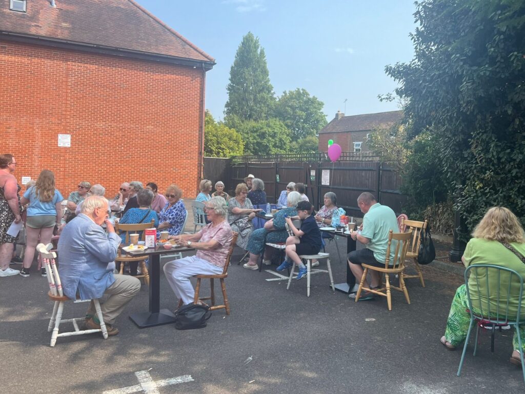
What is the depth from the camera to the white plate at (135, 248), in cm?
488.7
